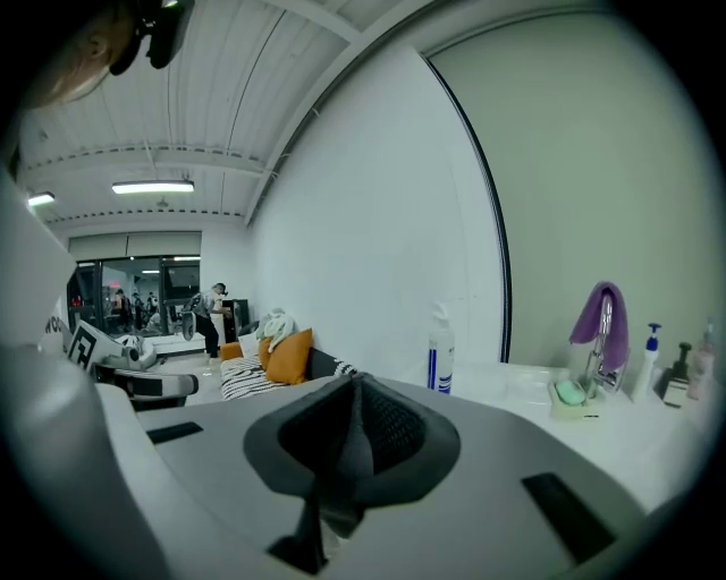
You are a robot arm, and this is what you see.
Which object lies further away from the lens, the point at [469, 192] or the point at [216, 256]? Use a full sentence.
As for the point at [469, 192] and the point at [216, 256], the farther away is the point at [216, 256].

How far is it from the point at [396, 372] over to the point at [469, 192]? In cm, please. Use a full sentence.
In the real scene, the point at [396, 372] and the point at [469, 192] are separated by 72.1 centimetres, point to point.

Compute the norm of the vector from the point at [205, 348] to the point at [494, 359]. In cm, please. Use a full sentence.
The vector from the point at [205, 348] to the point at [494, 359] has a length of 362.0 centimetres.

Please verify whether the lens is less than 200 centimetres from the point at [216, 327]. True or false?
False

Is the point at [494, 359] less than 70 centimetres away from where the picture was taken? True or false?
True

